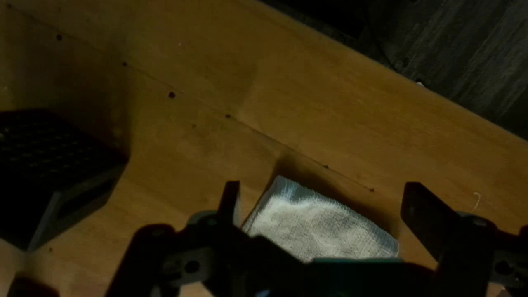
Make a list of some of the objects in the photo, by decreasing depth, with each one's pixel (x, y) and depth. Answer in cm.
white cloth: [309, 225]; 40.2 cm
black plastic box: [54, 175]; 30.5 cm

